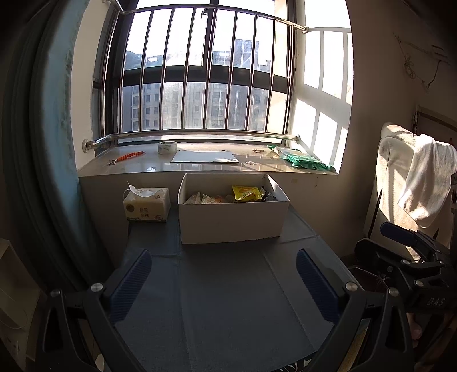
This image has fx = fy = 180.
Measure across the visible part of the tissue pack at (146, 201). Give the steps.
True span ≈ 10.3 cm
Edge pixels: (144, 221), (148, 187)
Span in pixels = √((148 - 144)² + (221 - 187)²) = 34 px
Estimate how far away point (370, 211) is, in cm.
69.5
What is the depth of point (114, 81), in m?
0.728
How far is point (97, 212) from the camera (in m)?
0.582
